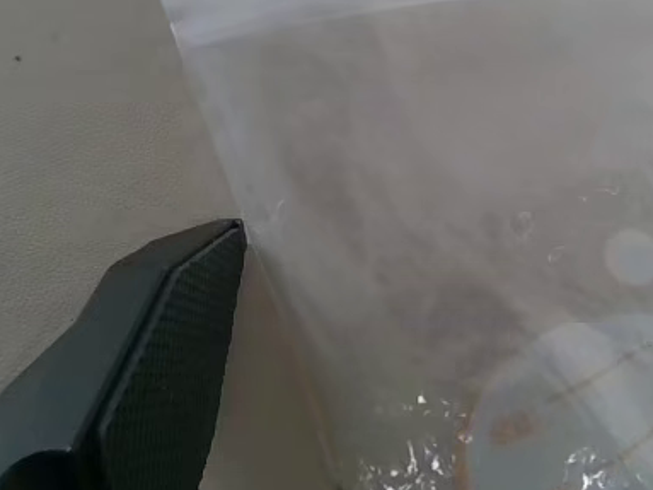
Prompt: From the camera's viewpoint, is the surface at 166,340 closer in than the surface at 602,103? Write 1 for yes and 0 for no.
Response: 1

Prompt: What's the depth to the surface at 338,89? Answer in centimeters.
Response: ~11.5cm.

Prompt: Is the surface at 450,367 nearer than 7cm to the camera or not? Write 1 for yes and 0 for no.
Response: 0

